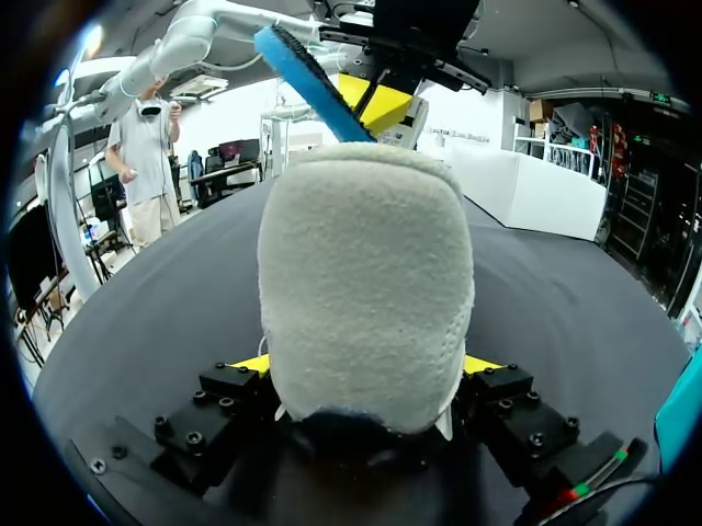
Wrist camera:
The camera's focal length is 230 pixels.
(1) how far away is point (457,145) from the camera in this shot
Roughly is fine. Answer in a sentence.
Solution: The depth of point (457,145) is 23 inches.
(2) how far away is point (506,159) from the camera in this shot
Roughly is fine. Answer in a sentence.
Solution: The depth of point (506,159) is 13 inches.
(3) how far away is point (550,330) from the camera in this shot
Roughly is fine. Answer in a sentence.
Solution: The depth of point (550,330) is 6 inches.
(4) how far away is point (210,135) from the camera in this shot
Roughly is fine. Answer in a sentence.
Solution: The depth of point (210,135) is 136 inches.
